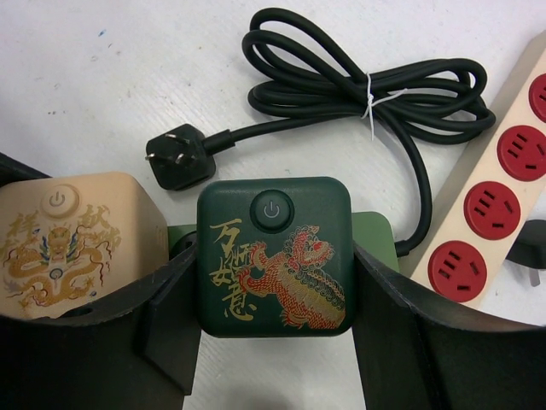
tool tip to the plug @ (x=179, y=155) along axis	2.7 in
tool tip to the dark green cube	1.4 in
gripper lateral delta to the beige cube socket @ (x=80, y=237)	Left: 2.9 in
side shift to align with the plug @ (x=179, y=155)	Left: 2.3 in
